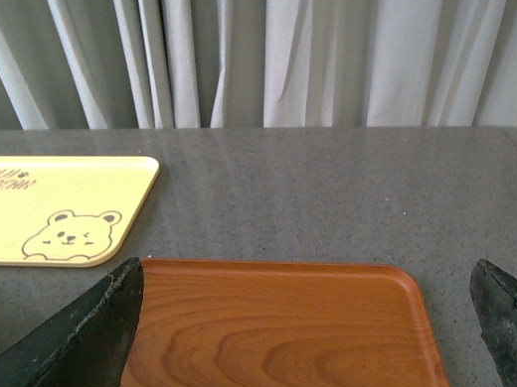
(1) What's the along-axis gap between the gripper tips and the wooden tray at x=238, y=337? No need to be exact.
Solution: 6 inches
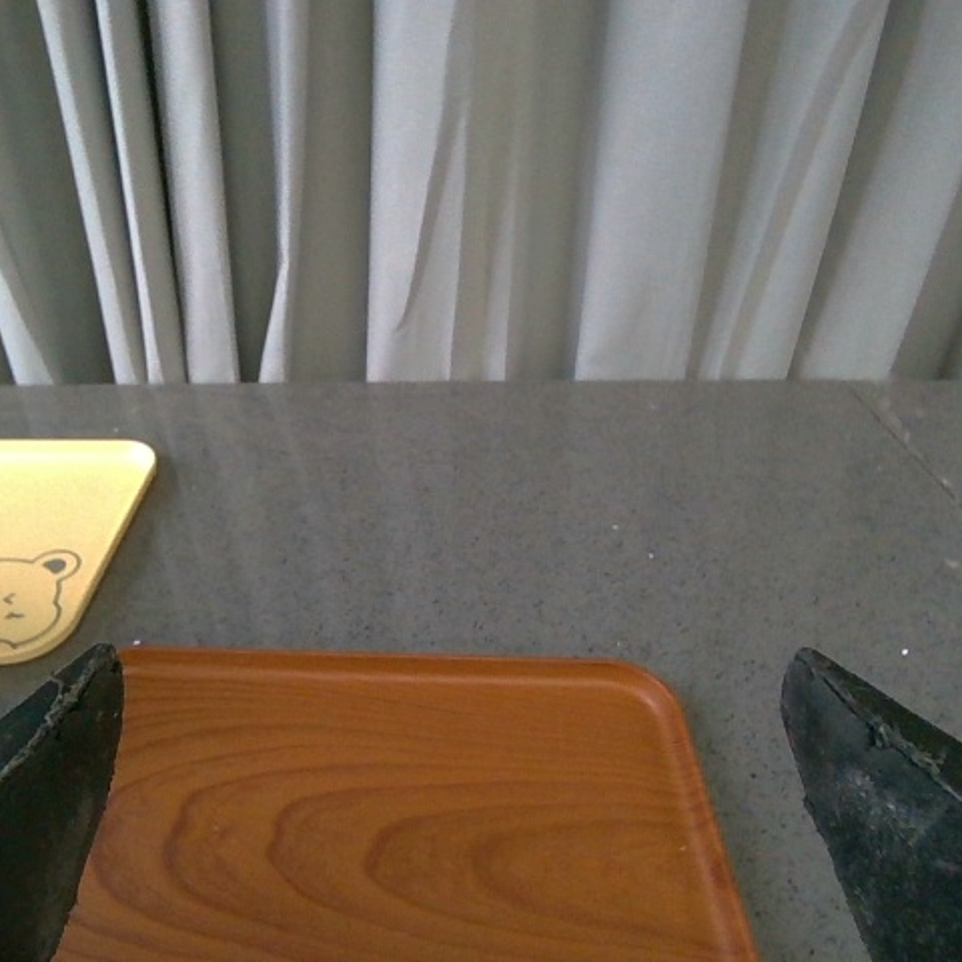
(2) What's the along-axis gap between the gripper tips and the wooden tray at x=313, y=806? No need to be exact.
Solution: 6 inches
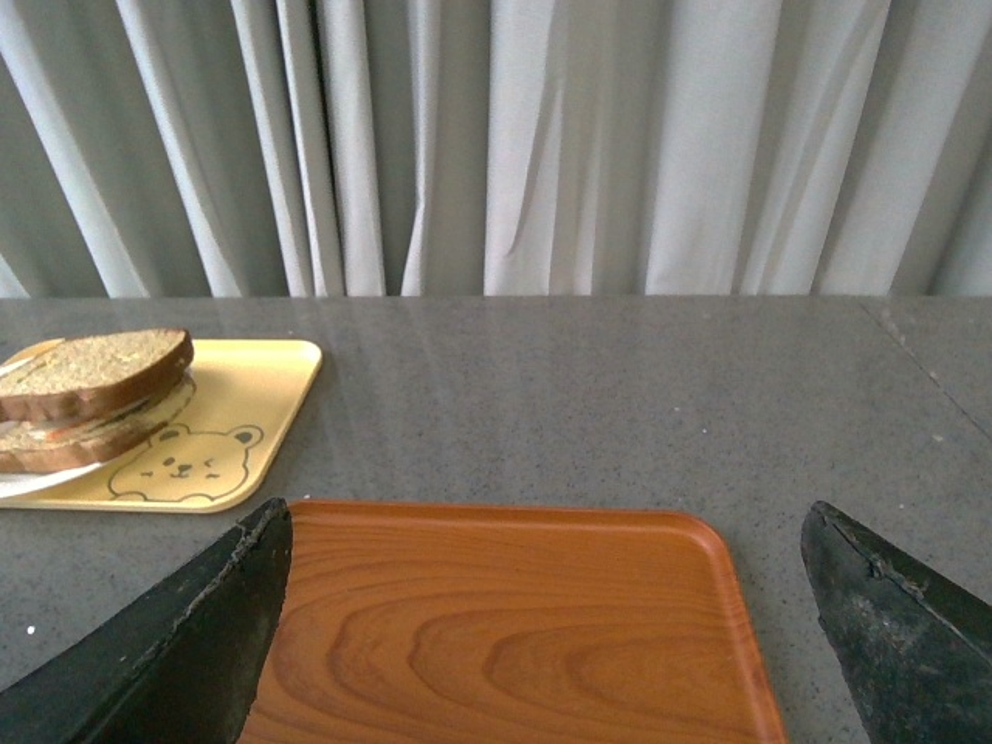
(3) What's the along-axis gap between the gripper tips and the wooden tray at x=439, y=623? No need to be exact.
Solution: 6 inches
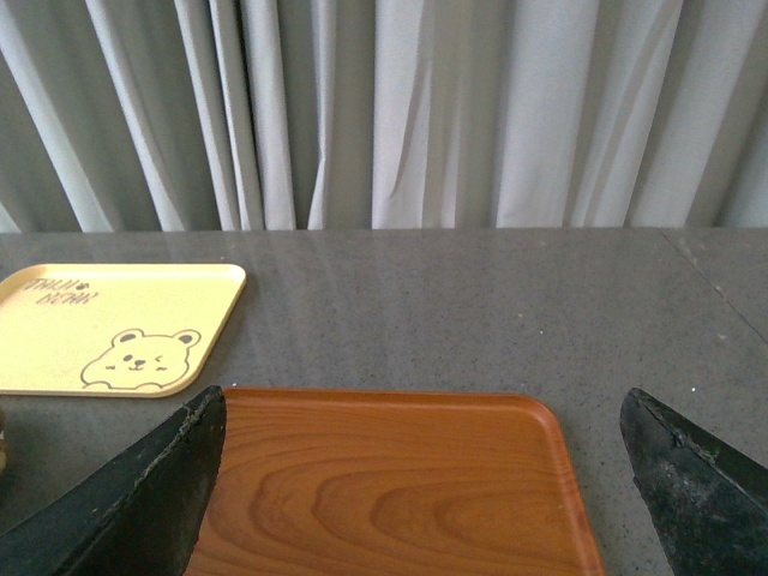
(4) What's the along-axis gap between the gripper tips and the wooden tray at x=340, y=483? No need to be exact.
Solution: 6 inches
